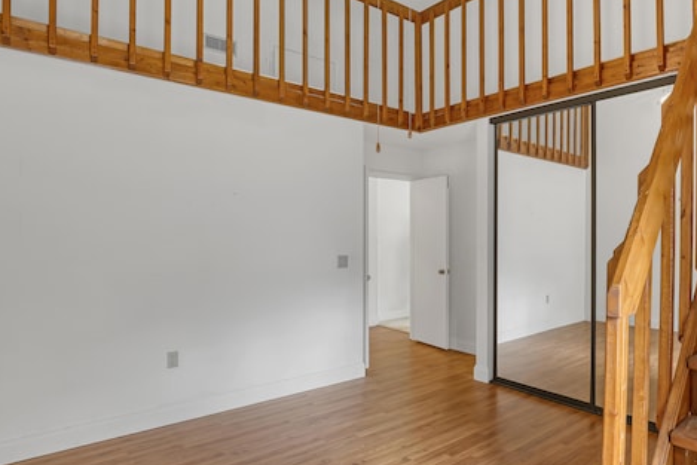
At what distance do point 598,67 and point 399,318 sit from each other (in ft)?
16.0

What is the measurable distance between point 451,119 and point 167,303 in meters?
3.09

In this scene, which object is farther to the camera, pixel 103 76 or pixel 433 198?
pixel 433 198

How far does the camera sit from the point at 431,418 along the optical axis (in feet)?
11.2

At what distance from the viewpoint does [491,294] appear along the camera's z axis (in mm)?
4190

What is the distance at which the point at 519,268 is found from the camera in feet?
13.4

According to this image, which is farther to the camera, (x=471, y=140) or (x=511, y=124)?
(x=471, y=140)

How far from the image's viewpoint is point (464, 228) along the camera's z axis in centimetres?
531

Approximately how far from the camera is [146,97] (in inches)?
139

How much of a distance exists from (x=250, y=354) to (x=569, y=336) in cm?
270

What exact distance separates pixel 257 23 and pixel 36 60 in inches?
60.8

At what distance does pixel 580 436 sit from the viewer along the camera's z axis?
3.00m

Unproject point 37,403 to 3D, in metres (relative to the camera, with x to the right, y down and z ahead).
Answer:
(-1.95, 1.09, 3.14)

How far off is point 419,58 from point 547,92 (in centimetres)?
164

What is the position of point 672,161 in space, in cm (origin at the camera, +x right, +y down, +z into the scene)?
(108, -24, 140)

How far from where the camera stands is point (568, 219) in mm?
3632

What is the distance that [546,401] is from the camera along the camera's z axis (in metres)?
3.66

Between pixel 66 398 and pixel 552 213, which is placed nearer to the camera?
pixel 66 398

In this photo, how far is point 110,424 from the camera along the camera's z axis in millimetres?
3351

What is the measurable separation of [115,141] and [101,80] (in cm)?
42

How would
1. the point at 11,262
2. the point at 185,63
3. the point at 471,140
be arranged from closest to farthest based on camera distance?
the point at 11,262
the point at 185,63
the point at 471,140

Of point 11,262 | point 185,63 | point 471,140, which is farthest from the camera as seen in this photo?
point 471,140

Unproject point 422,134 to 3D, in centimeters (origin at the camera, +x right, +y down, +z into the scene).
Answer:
(84, -109, 497)
